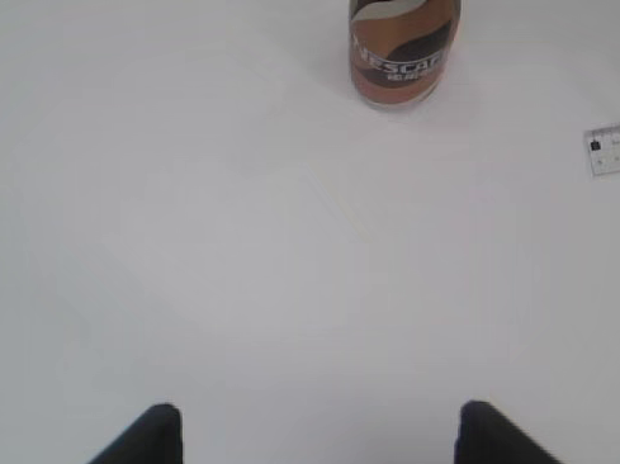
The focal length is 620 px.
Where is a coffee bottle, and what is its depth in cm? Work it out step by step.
Location: (401, 38)
Opposite edges: (350, 53), (446, 53)
Span in the image = 446 - 350 = 96 px
Physical span: about 5.2 cm
Distance = focal length * physical span / span in the image = 620 * 5.2 / 96 = 33.6 cm
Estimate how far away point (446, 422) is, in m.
0.374
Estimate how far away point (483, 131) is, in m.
0.390
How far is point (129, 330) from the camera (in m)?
0.393
